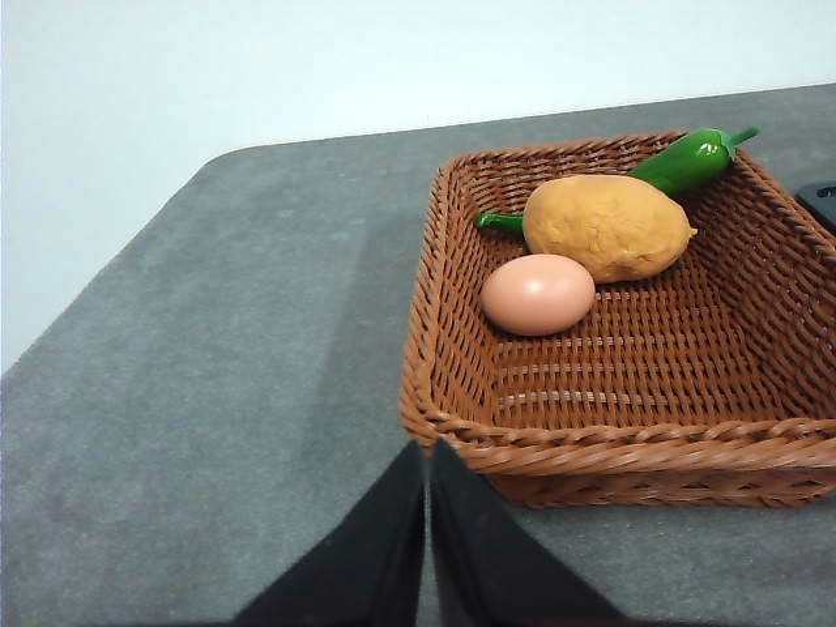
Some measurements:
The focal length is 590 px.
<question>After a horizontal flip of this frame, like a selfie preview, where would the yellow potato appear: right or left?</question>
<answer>left</answer>
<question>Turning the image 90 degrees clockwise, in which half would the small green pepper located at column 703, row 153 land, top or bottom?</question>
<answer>bottom</answer>
